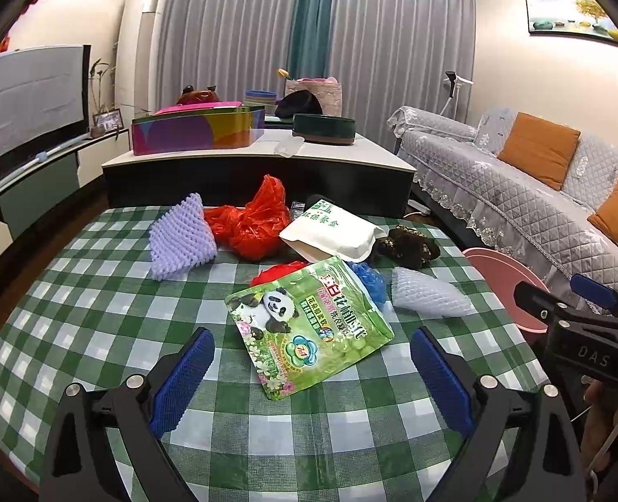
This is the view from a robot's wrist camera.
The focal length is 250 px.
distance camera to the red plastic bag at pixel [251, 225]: 29.8 cm
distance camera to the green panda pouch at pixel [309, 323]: 21.2 cm
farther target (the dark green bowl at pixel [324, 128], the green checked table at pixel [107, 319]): The dark green bowl
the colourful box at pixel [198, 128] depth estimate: 37.4 cm
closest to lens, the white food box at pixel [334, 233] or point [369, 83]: The white food box at pixel [334, 233]
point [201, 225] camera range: 31.0 cm
